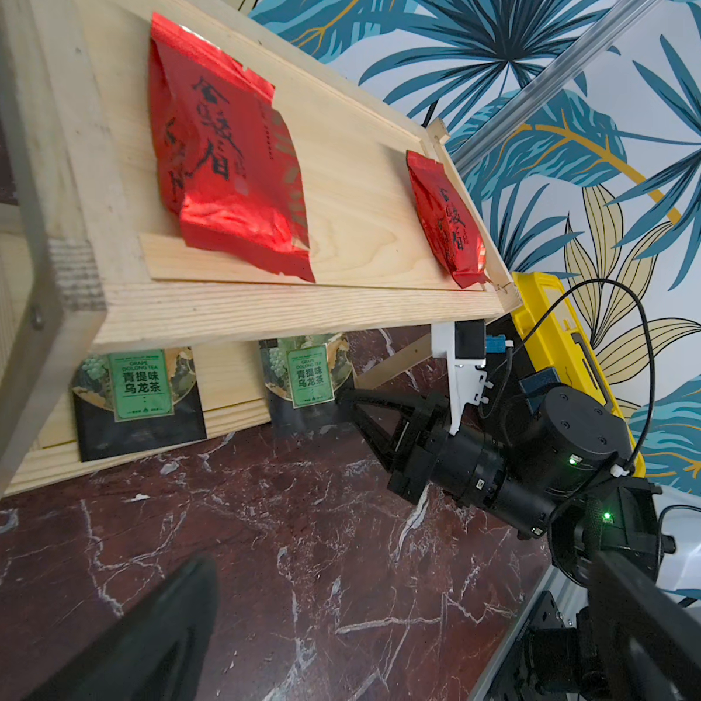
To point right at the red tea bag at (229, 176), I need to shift 6.4 centimetres to the left and 7.6 centimetres up.
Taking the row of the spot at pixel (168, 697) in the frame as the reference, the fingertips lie above it.
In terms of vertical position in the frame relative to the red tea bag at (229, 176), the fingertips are further down.
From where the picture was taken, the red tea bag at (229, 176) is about 14.5 centimetres away.
